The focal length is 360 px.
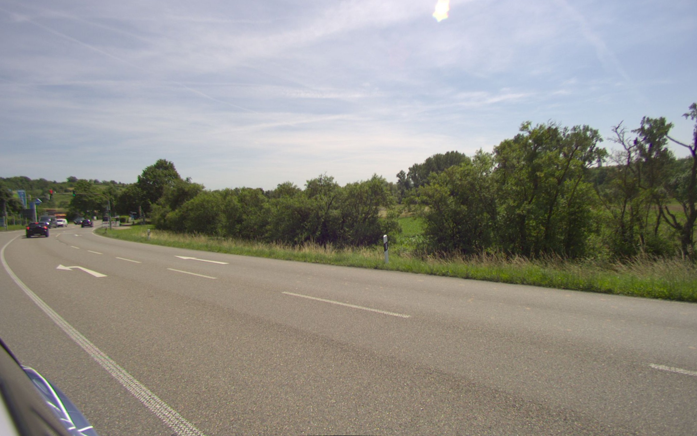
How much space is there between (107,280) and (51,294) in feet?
5.96

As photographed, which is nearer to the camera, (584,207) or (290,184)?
(584,207)

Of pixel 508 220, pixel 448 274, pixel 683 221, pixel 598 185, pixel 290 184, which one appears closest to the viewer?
pixel 448 274

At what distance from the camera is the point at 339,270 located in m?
11.0

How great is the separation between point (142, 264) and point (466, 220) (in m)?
13.6

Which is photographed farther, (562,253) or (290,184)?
(290,184)

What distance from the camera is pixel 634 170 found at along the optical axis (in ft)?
47.0

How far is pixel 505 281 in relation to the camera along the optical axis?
8.59m

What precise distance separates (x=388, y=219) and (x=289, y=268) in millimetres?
12997

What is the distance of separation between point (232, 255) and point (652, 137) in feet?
60.0

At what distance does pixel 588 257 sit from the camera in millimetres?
13144

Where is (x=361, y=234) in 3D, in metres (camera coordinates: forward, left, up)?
(21.48, -1.10, -1.04)

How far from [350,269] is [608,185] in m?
9.69

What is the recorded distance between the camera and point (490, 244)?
1571cm

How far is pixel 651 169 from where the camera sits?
41.0 ft

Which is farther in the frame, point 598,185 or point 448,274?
point 598,185

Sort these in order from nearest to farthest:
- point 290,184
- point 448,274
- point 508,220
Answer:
point 448,274 → point 508,220 → point 290,184

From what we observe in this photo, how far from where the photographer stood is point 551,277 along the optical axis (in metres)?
8.16

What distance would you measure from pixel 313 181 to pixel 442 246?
1156 cm

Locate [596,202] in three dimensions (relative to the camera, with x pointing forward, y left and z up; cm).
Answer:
(1427, -998, 52)

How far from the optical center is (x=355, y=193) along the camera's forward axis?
22.1 meters

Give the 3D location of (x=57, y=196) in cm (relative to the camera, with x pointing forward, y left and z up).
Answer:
(5343, 4216, 297)

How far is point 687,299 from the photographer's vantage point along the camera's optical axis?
6433 millimetres
